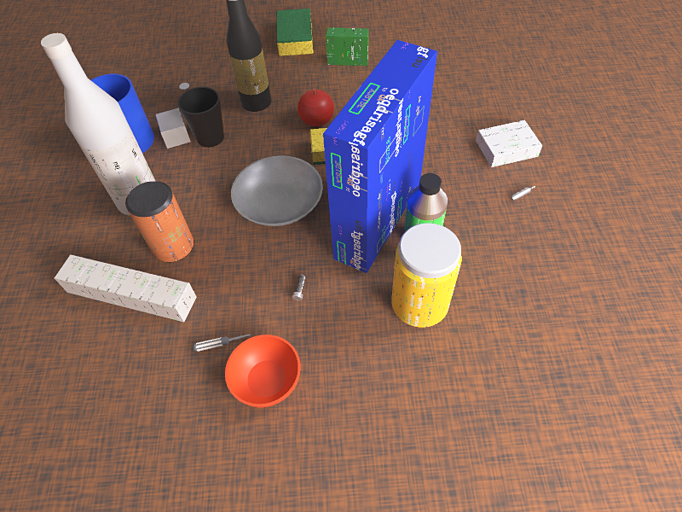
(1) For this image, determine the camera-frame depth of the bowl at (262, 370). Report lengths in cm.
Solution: around 71.3 cm
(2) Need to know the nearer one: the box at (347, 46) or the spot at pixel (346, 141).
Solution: the spot at pixel (346, 141)
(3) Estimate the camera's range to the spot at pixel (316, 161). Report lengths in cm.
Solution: around 92.4 cm
